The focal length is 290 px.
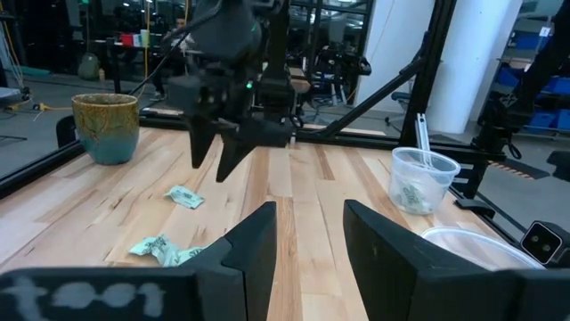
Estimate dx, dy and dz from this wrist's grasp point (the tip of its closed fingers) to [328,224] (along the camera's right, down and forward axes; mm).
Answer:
(49, 70, 310)

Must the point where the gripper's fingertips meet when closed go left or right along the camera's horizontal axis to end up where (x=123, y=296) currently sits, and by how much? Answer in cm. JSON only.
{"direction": "left", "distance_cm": 3.0}

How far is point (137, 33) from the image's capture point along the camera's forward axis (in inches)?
134.79

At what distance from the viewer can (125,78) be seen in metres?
3.596

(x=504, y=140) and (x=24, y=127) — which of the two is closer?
(x=504, y=140)

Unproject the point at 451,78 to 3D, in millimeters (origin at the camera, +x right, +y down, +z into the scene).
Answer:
(1955, -994, 3396)

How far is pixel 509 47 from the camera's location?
357.7 cm

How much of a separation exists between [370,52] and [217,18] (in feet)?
11.179

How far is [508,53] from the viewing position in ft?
11.792

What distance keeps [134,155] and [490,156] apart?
2.979 feet

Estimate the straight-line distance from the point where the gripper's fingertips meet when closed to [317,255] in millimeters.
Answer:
254

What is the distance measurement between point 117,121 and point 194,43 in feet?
0.895

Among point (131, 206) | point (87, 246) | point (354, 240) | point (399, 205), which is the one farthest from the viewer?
point (399, 205)

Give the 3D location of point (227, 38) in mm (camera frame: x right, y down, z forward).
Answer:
(-60, -124, 287)

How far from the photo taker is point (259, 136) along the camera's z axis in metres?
0.349

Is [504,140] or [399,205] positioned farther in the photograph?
[504,140]

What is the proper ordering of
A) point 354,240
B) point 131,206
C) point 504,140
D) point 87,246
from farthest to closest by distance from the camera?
point 504,140, point 131,206, point 87,246, point 354,240

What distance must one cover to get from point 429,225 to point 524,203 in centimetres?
264.4

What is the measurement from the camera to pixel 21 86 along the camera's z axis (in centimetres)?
350.9

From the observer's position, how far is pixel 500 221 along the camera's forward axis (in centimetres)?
50.9

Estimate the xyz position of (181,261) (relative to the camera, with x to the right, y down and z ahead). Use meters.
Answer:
(-0.115, 0.107, 0.310)

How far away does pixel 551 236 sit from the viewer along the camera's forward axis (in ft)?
1.229

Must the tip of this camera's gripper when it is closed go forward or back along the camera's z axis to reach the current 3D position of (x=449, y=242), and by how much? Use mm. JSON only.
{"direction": "forward", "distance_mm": 169}

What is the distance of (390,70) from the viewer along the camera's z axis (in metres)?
3.349

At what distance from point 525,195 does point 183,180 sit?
10.238ft

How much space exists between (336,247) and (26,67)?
526.2 centimetres

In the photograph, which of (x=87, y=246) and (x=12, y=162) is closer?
(x=87, y=246)
